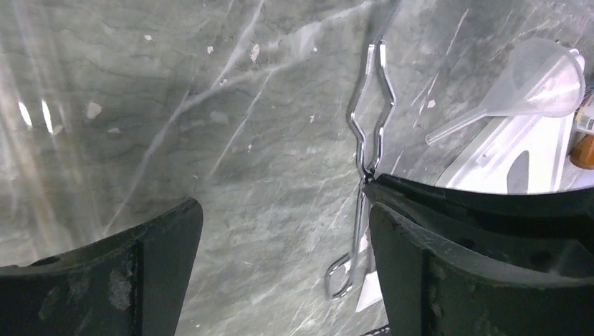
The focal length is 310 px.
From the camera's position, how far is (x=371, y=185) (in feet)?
0.684

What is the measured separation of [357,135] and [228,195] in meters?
0.088

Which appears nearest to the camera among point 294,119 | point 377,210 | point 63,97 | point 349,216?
point 63,97

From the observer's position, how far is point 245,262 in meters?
0.191

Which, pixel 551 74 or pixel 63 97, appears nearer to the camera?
pixel 63 97

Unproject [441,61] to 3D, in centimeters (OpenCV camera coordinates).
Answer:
(9.7, -7.1, 20.7)

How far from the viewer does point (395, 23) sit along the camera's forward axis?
0.171 metres

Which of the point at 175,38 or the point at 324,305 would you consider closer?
the point at 175,38

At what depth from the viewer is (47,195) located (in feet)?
0.380

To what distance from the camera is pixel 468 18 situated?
0.203m

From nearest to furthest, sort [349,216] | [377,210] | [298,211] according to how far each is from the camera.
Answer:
[377,210]
[298,211]
[349,216]

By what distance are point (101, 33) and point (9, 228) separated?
8.0 cm

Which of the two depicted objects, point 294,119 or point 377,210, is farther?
point 294,119

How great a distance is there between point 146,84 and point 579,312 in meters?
0.133

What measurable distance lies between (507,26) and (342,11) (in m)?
0.163

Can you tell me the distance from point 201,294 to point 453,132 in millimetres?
228

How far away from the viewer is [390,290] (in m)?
0.115

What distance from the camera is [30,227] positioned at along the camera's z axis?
0.385 feet

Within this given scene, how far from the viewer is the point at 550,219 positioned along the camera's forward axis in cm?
12.9

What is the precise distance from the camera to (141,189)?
13.5 centimetres

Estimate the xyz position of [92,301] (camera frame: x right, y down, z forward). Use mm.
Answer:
(-46, 30, 70)

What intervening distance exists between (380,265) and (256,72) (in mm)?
99

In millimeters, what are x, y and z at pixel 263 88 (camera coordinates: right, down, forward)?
(-16, -37, 145)
